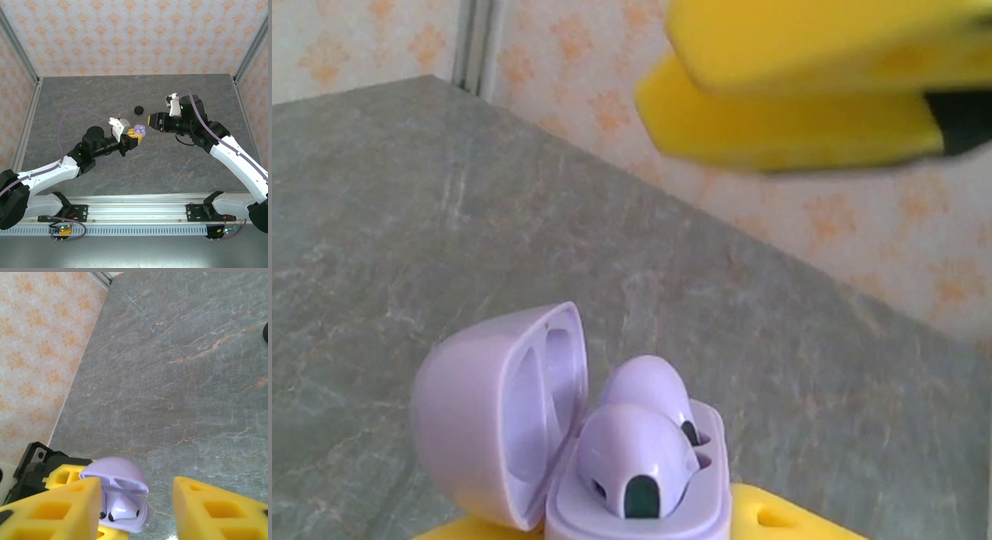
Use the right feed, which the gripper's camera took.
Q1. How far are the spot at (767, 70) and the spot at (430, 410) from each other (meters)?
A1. ~0.058 m

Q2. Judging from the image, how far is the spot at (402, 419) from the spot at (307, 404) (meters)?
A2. Straight line: 0.052 m.

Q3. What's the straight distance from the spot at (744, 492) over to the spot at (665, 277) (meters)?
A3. Roughly 0.478 m in a straight line.

